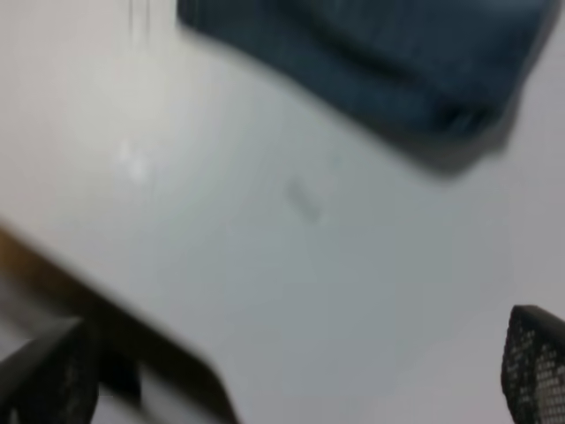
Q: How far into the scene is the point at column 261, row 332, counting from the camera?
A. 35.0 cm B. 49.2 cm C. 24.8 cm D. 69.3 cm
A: A. 35.0 cm
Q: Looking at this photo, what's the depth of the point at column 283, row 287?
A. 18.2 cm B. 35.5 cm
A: B. 35.5 cm
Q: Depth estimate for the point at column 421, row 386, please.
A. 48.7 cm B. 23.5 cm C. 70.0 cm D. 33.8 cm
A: D. 33.8 cm
